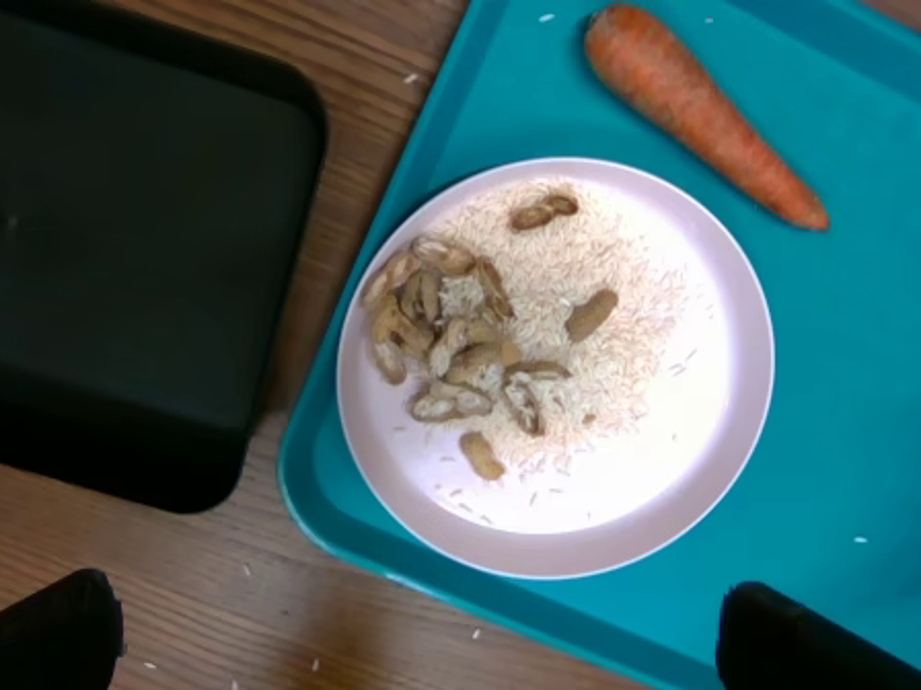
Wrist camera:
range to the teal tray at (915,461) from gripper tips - 0.320 m
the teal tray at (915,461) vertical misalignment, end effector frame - Down: 0.103 m
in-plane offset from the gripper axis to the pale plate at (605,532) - Right: 0.087 m and down: 0.135 m
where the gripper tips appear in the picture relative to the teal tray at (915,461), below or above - Below
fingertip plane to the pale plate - 0.179 m
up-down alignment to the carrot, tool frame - Up: 0.064 m
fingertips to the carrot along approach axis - 0.202 m
